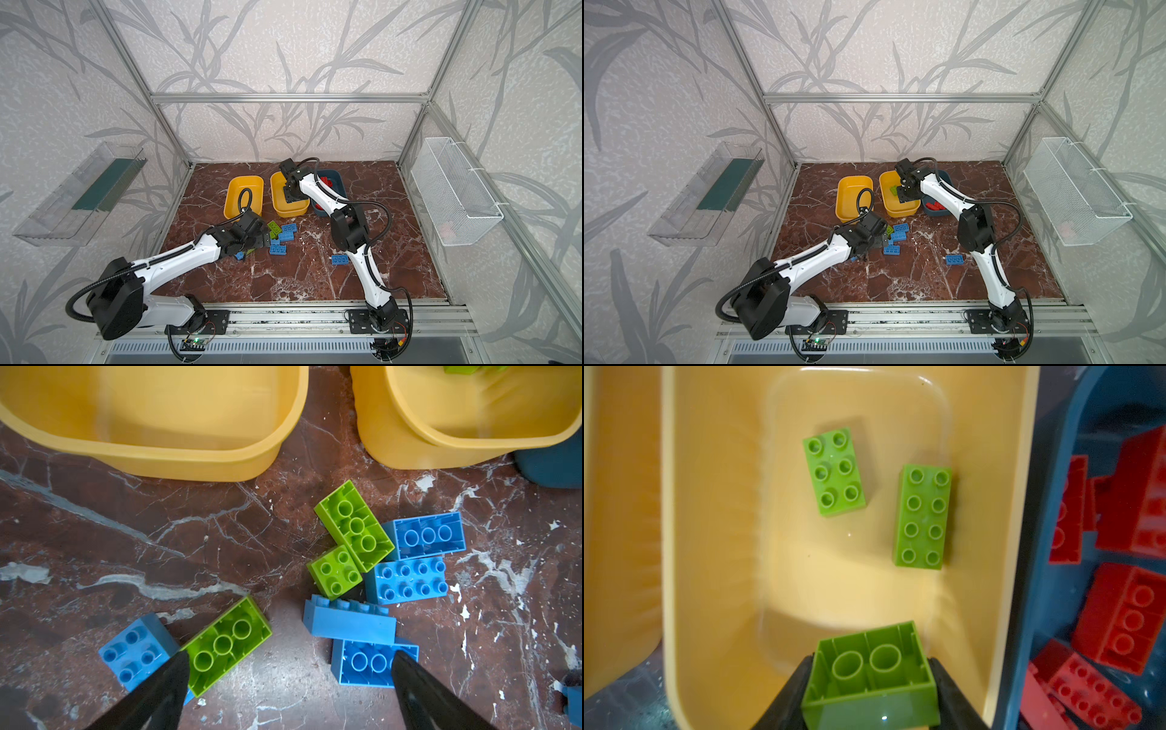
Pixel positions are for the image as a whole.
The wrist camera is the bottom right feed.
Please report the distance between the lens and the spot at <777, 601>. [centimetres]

16.3

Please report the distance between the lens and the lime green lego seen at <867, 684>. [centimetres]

7.4

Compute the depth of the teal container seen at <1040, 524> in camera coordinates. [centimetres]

9.6

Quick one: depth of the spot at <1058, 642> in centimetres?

15.5

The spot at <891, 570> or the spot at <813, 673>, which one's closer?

spot at <813, 673>

